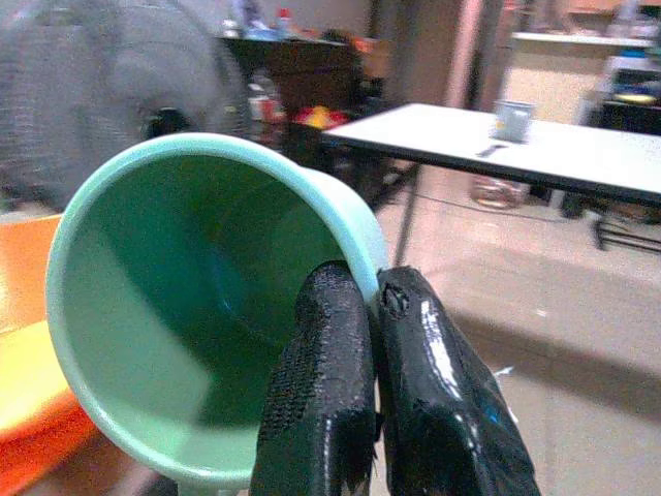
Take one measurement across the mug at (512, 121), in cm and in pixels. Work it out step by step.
Real size ≈ 7.0 cm
Endpoints: (496, 119), (528, 123)
Apparent size = √((528 - 496)² + (123 - 119)²) = 32 px
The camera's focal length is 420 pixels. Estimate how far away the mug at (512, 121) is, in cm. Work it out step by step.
Depth = focal length × real size / apparent size = 420 × 7.0 / 32 = 91.9 cm
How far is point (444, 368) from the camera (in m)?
0.061
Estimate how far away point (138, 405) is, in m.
0.105
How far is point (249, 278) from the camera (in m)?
0.157
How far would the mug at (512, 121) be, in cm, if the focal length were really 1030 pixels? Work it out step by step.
Depth = focal length × real size / apparent size = 1030 × 7.0 / 32 = 225.3 cm
